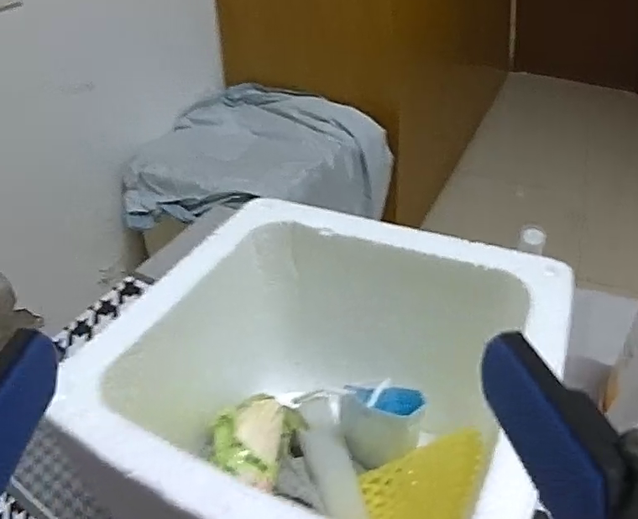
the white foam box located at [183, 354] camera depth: 0.24 meters
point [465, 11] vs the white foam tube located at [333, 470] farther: Point [465, 11]
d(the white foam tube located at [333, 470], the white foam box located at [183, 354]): 0.10 meters
